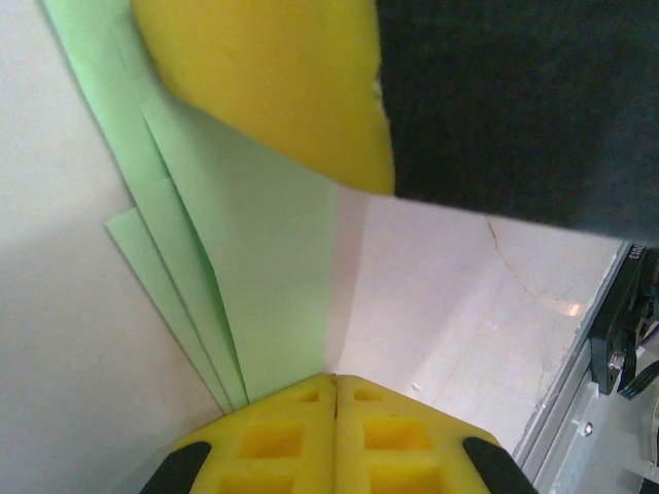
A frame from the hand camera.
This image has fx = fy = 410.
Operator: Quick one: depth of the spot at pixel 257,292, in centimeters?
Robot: 7.7 cm
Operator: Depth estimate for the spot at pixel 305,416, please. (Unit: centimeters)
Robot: 7.2 cm
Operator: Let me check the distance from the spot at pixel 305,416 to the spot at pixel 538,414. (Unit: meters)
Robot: 0.188 m
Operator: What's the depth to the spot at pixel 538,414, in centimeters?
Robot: 21.1 cm
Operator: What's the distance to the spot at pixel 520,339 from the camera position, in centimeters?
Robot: 17.6 cm
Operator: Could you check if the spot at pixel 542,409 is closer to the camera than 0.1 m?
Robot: No
